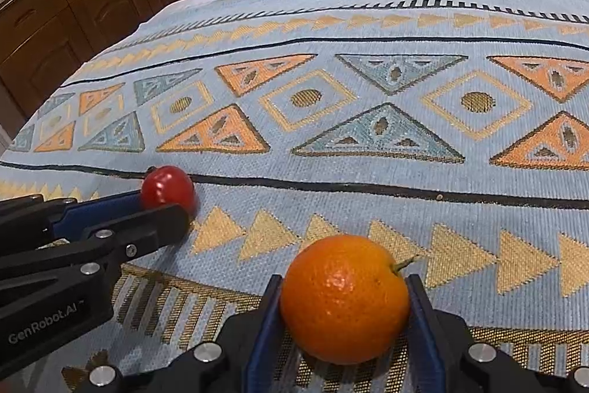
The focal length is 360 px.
Q1. A tool is carried from the orange located at x=344, y=296 straight over to the tomato located at x=166, y=186. Does it head left or right in the picture?
A1. Left

Q2. If this photo is mirrored horizontally, which side of the tomato located at x=166, y=186 will the orange located at x=344, y=296 be on, right or left?
A2. Left

Q3. In image coordinates where y increases downward, which object has the bigger y value: the orange located at x=344, y=296 or the tomato located at x=166, y=186?
A3. The orange

Q4. If the camera focused exactly on the tomato located at x=166, y=186, would the orange located at x=344, y=296 be blurred because it lies behind the focus or in front of the focus?
A4. In front of the focus

Q5. Judging sizes from this photo as if everything were the same distance away, would you overestimate or underestimate the size of the tomato located at x=166, y=186 relative to the orange located at x=344, y=296?
A5. Underestimate

Q6. If you swept your gaze across the photo from one side edge to the other, which edge, left or right, should you start from to reach the wooden sideboard located at x=88, y=2 as early as possible?
A6. Left

